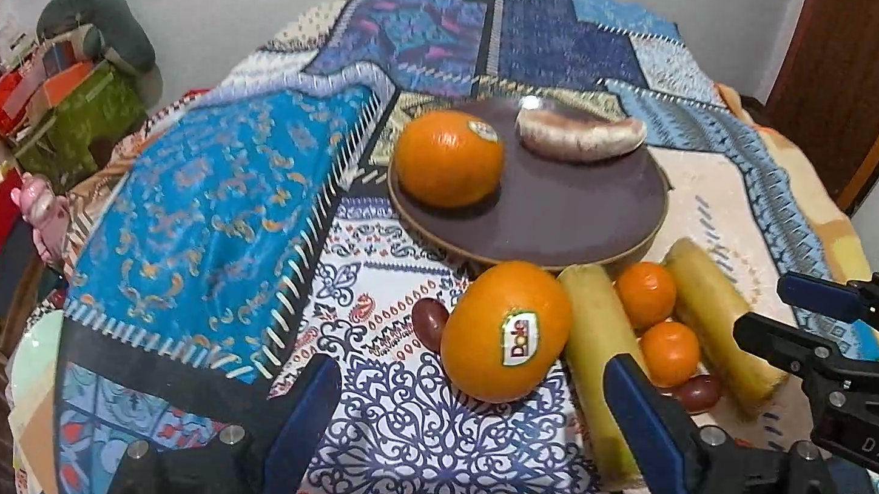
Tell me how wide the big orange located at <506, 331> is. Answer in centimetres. 4.4 cm
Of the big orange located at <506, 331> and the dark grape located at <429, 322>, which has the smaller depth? The big orange
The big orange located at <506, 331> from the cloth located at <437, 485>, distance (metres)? 0.077 m
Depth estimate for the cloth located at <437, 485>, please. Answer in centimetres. 13.8 cm
